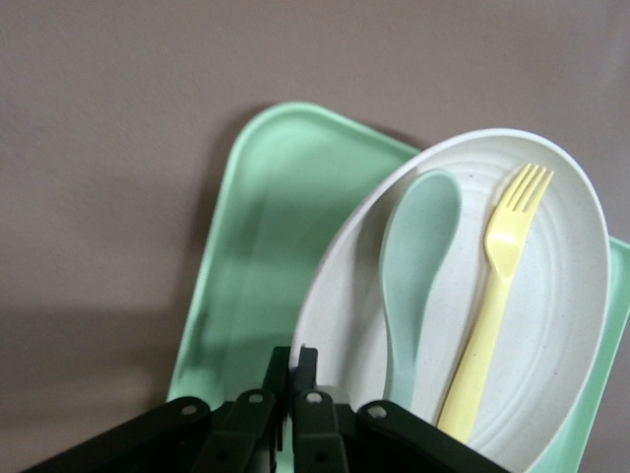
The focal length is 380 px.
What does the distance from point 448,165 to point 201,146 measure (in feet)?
0.358

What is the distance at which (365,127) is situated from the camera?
18.5 cm

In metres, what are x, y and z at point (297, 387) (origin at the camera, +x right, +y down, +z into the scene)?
(-0.007, 0.050, 0.129)

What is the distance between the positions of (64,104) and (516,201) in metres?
0.206

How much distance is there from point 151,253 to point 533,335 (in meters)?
0.217

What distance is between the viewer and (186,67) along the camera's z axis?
155 mm

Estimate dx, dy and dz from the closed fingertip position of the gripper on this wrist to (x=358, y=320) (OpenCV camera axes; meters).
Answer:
(0.029, -0.025, 0.013)

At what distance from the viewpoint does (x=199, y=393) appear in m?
0.172

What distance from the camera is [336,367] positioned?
0.568ft

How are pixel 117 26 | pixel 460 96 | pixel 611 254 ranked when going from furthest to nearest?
1. pixel 611 254
2. pixel 460 96
3. pixel 117 26

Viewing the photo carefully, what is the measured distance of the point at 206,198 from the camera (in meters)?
0.167

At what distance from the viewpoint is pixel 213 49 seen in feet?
0.519

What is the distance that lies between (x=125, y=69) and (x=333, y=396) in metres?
0.144

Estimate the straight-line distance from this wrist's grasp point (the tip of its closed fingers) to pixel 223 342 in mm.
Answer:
38

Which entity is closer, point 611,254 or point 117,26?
point 117,26

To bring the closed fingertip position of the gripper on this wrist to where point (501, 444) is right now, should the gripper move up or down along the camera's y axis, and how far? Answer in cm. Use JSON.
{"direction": "down", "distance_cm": 5.7}

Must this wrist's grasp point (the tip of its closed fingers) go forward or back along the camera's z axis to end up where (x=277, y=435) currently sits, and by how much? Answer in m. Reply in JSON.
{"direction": "back", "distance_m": 0.037}

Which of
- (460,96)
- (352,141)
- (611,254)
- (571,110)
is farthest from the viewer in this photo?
(611,254)

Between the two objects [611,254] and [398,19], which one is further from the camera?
[611,254]

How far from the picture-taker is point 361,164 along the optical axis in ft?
0.637

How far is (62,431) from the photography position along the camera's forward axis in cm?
15.7

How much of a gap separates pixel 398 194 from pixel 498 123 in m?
0.125

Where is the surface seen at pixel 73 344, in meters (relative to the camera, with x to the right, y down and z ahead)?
(-0.099, 0.042, 0.153)

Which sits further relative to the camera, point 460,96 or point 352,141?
point 460,96

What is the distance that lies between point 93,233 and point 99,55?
6.7cm

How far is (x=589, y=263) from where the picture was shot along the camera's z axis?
0.216 metres

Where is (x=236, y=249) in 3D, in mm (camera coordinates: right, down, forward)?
(-36, 4, 171)
